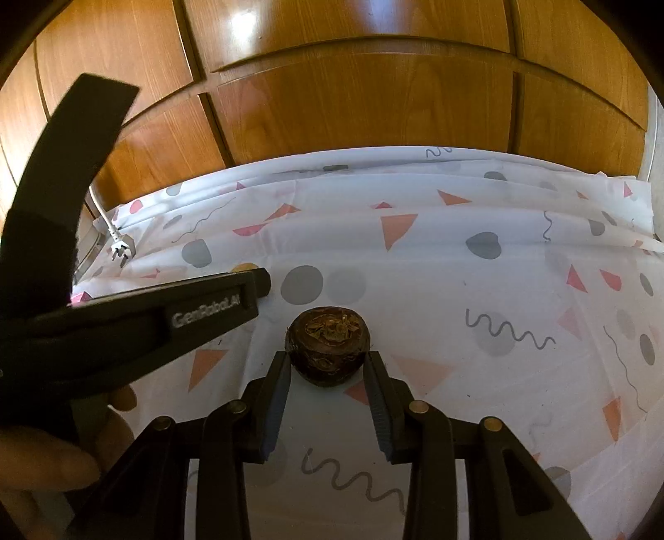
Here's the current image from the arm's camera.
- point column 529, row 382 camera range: 10.1 centimeters.
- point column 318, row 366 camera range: 11.7 centimeters.
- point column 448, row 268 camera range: 16.1 centimeters.
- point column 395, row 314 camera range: 14.8 centimeters.
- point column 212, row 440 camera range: 5.9 centimeters.
